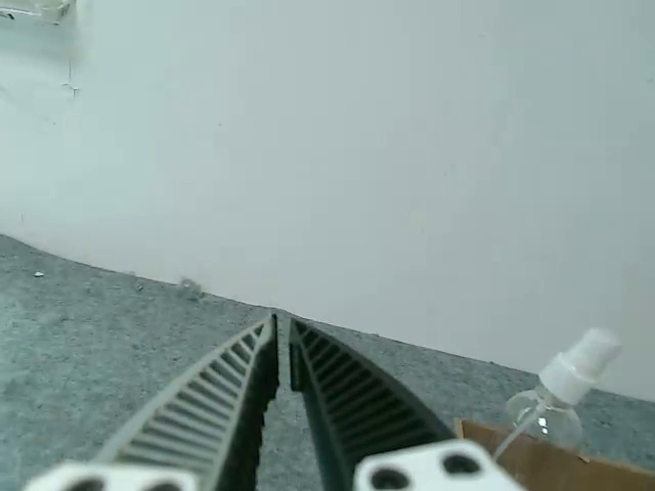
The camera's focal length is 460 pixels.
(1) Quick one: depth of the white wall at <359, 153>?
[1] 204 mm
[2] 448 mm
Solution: [2] 448 mm
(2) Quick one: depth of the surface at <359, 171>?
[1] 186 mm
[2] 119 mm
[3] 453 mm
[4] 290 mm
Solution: [3] 453 mm
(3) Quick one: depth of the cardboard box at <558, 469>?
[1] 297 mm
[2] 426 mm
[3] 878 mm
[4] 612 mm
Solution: [1] 297 mm
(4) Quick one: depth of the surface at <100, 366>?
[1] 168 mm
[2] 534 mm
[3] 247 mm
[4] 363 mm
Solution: [4] 363 mm
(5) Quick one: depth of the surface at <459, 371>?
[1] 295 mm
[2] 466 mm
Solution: [2] 466 mm
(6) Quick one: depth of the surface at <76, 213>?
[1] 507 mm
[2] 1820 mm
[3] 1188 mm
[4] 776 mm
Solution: [1] 507 mm
